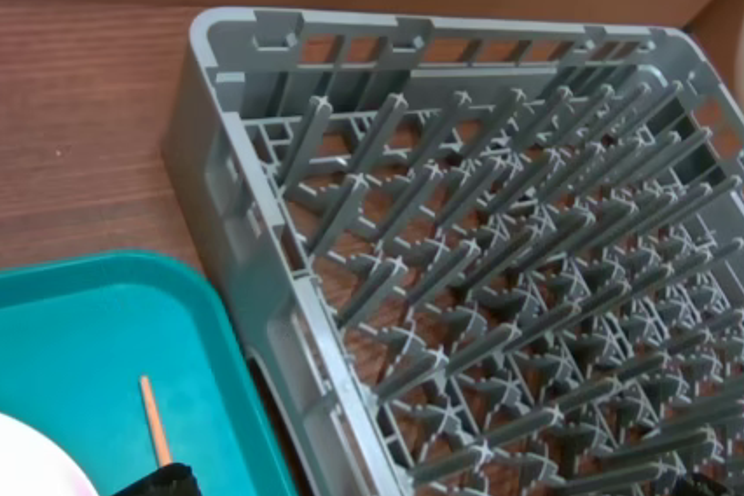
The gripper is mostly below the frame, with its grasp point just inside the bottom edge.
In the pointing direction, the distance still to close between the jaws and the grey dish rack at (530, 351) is 11.4 in.
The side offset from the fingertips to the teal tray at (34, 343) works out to 8.0 in left.
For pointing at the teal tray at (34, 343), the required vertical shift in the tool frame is down.
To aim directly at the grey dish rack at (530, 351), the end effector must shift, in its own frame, down.
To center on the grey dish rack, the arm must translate right.
